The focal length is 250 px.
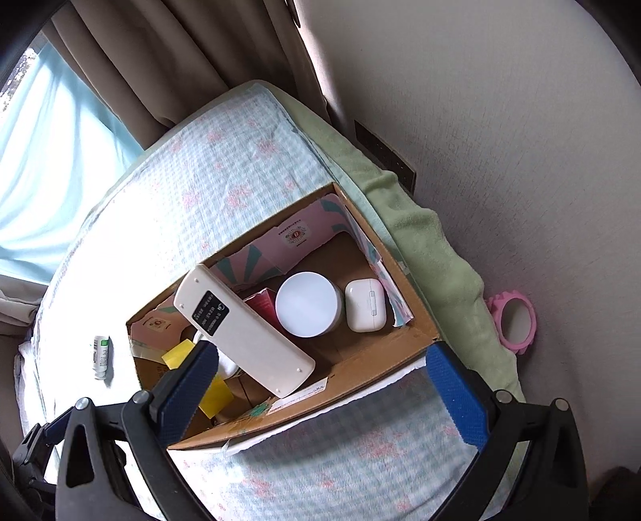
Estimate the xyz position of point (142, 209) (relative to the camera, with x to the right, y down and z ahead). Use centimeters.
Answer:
(-40.4, -14.8, 43.6)

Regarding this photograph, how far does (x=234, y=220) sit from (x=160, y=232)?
17.9cm

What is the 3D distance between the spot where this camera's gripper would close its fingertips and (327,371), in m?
0.139

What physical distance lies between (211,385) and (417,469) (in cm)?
26.2

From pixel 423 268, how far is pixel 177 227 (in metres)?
0.406

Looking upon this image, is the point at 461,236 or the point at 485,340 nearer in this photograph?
the point at 485,340

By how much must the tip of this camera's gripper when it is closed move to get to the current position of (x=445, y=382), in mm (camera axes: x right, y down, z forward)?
(51, 9, -43)

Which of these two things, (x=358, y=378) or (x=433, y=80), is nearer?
(x=358, y=378)

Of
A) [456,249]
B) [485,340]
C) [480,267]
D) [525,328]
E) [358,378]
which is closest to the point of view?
[358,378]

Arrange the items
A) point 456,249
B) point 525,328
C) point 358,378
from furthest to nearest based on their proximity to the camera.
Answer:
point 456,249, point 525,328, point 358,378

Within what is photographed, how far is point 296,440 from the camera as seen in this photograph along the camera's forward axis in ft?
0.835

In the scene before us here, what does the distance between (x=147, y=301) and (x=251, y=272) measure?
256mm

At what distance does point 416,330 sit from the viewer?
207 mm

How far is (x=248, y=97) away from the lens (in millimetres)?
446

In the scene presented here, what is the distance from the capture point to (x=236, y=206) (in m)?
0.365

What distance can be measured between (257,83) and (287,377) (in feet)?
2.099

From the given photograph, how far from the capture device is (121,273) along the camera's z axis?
0.403m

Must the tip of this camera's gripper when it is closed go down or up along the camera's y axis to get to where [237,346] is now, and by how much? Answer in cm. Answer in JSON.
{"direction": "down", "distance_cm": 3.3}

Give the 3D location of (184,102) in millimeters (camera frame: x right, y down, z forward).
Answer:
(-397, -499, 503)

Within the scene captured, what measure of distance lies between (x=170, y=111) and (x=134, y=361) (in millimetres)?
665

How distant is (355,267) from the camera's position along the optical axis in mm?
288

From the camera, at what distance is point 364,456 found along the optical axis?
0.756ft

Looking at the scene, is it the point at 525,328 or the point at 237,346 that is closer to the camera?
the point at 237,346

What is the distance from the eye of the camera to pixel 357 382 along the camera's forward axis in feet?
0.579

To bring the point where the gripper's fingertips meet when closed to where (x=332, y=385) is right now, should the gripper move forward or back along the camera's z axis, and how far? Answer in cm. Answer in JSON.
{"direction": "forward", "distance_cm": 6.8}

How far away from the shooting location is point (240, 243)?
0.230m

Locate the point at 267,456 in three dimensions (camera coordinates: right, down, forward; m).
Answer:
(-0.071, 0.243, 0.256)
